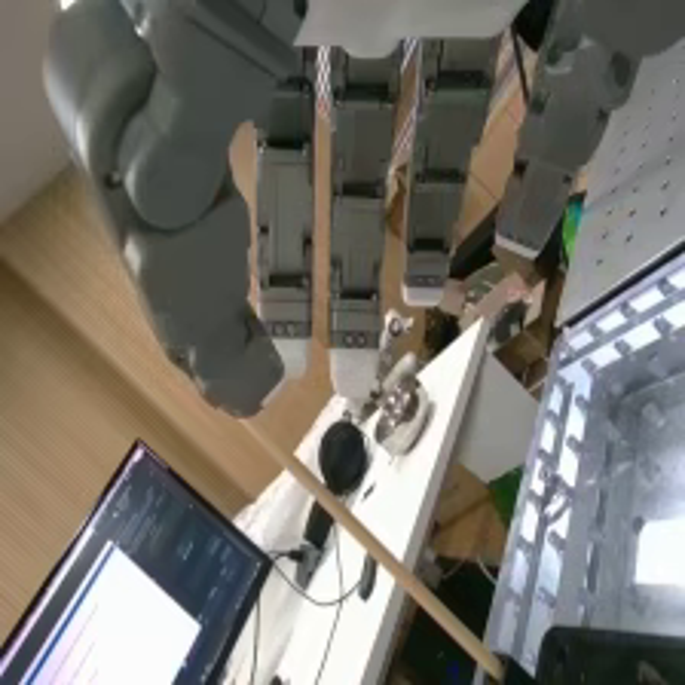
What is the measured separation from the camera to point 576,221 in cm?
163.8

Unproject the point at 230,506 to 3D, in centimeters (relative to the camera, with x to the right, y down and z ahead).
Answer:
(-68.4, 73.2, 246.4)

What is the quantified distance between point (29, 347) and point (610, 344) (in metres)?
2.837

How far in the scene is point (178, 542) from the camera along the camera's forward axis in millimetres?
781

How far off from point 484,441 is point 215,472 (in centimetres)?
211.1

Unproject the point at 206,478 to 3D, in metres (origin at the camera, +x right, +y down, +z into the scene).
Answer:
(-0.826, 0.608, 2.455)

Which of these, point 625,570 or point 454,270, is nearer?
point 625,570

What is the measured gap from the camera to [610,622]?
0.617 ft

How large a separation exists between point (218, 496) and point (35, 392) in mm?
1081

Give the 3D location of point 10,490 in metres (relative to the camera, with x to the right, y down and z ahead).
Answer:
(-1.709, 0.573, 2.112)

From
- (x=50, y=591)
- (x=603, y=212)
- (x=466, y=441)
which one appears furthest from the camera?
(x=50, y=591)

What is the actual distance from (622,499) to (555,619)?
0.057 metres

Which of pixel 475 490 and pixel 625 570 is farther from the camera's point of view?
pixel 475 490

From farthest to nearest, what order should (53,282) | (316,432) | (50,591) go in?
1. (53,282)
2. (316,432)
3. (50,591)

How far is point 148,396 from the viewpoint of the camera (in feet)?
7.863

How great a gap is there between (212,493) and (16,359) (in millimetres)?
1204

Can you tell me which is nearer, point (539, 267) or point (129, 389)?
point (539, 267)

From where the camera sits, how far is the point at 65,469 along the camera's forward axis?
2221 millimetres

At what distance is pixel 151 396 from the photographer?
7.850 ft

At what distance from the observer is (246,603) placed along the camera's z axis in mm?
768

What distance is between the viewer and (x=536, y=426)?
0.299 metres

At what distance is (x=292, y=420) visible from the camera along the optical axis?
2.563 metres

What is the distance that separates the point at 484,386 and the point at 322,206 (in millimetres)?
2798
